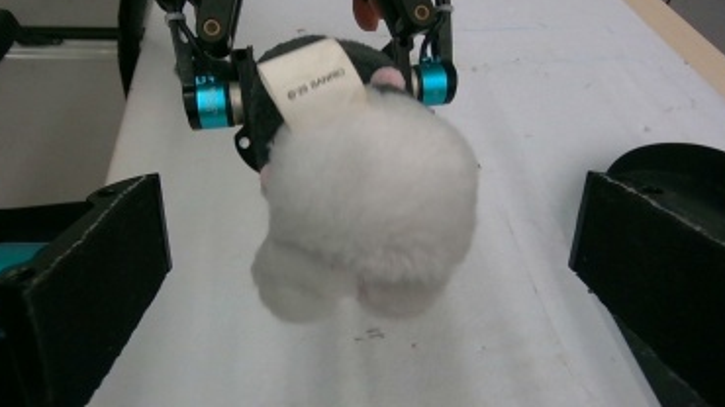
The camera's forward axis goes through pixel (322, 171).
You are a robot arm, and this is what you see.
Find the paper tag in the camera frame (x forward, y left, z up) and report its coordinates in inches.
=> (3.3, 0.1, 0.7)
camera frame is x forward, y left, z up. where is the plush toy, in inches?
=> (3.1, -0.3, 0.0)
